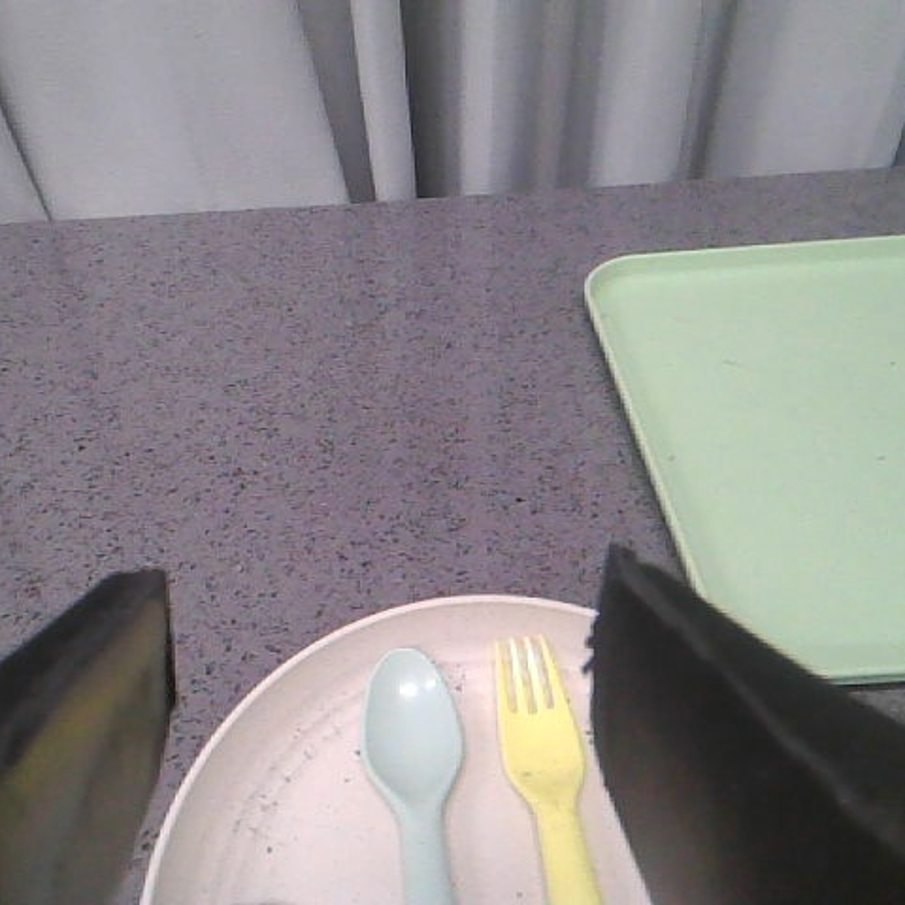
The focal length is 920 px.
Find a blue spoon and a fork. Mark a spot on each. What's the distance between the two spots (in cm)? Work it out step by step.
Blue spoon: at (413, 745), depth ≈ 30.4 cm
Fork: at (547, 764), depth ≈ 29.8 cm
Difference across the image ≈ 4.3 cm
Depth difference = 30.4 - 29.8 = 0.6 cm
Total distance = sqrt(difference across the image^2 + depth difference^2) = sqrt(4.3^2 + 0.6^2) = 4.3 cm
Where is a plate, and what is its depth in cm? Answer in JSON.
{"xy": [319, 755], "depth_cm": 31.1}
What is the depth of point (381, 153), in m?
0.59
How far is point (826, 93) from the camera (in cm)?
57.2
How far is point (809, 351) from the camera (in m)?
0.45
